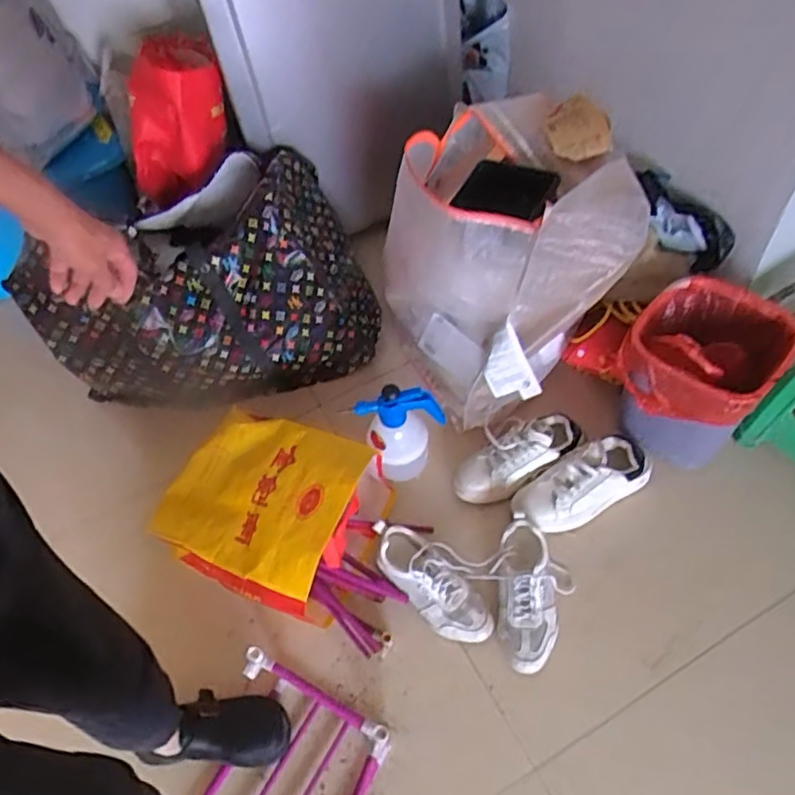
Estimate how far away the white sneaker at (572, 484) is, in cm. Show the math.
Opposite edges: (513, 518), (632, 441)
Actual size across the view ≈ 26.8 cm
Size in pixels = sqrt((632 - 513)^2 + (518 - 441)^2) = 142 px
Focal length ≈ 630 px
Depth = focal length * actual size / size in pixels = 630 * 26.8 / 142 = 118.9 cm
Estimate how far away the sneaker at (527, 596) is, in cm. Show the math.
Opposite edges: (526, 521), (525, 675)
Actual size across the view ≈ 26.7 cm
Size in pixels = sqrt((526 - 525)^2 + (675 - 521)^2) = 154 px
Depth = focal length * actual size / size in pixels = 630 * 26.7 / 154 = 109.2 cm
